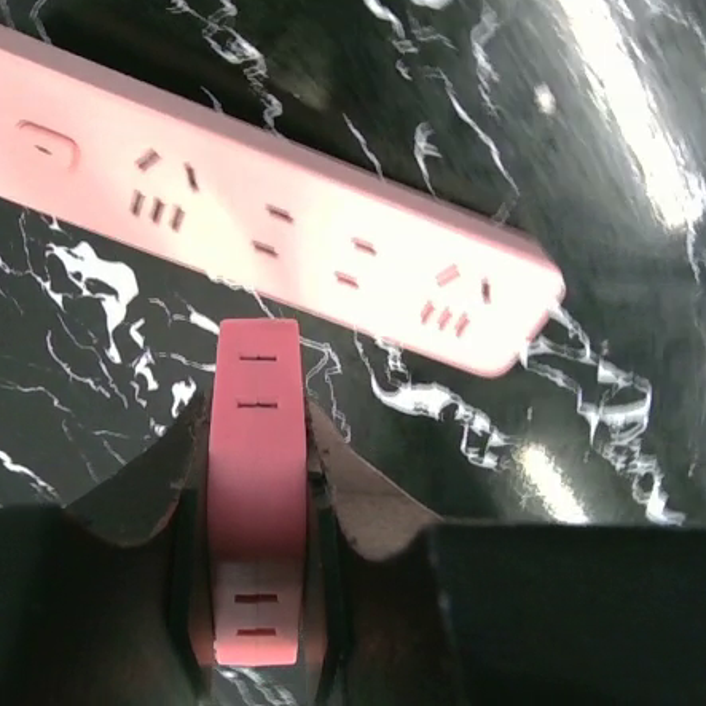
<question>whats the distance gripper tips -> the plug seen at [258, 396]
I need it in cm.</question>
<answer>Around 3.8 centimeters to the plug seen at [258, 396].</answer>
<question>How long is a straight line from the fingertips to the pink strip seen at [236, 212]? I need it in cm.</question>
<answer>Something like 6.7 centimeters.</answer>
